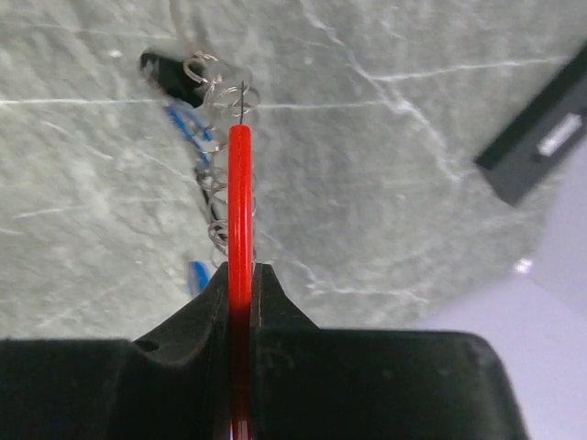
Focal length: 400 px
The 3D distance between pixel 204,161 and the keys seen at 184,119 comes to 37 mm.
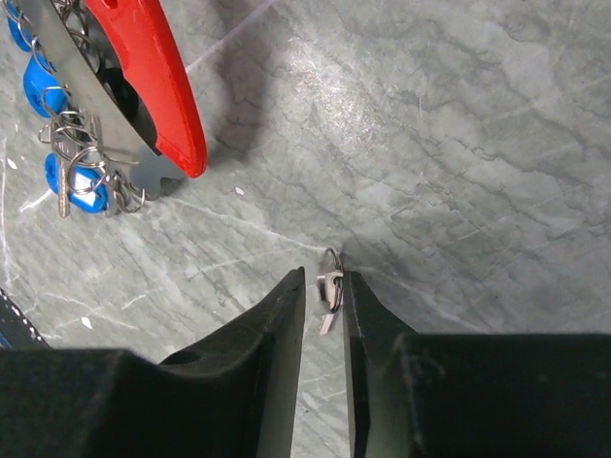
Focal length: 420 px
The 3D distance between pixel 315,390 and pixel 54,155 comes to 174 mm.
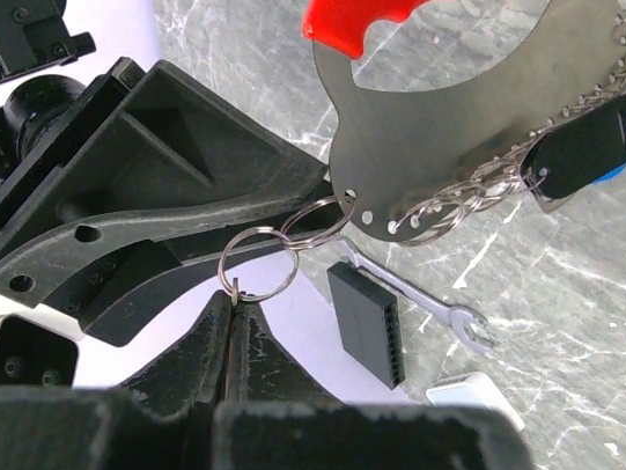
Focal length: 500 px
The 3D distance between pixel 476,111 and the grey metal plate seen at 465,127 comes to 7 mm.
